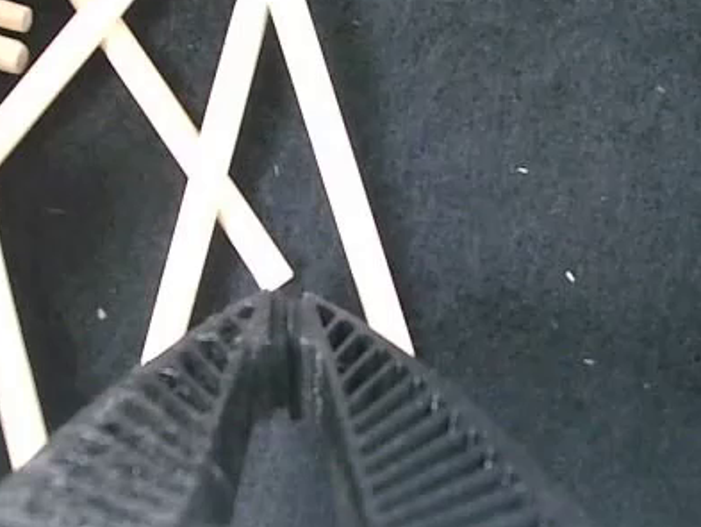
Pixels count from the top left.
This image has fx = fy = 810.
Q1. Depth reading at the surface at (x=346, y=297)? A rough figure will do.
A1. 5 inches

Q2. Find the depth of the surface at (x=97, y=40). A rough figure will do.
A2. 5 inches

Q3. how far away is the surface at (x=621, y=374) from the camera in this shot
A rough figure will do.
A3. 5 inches

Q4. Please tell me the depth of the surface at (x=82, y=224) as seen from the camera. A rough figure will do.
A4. 5 inches

